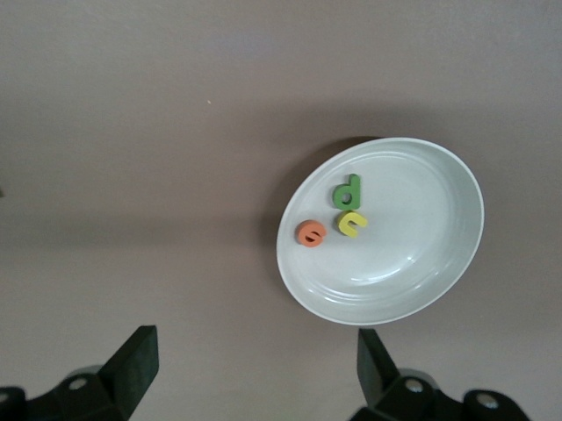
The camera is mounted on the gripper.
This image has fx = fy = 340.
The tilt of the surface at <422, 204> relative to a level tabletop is 3°.
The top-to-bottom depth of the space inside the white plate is 0.02 meters.
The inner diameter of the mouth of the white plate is 0.19 meters.
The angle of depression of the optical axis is 65°.
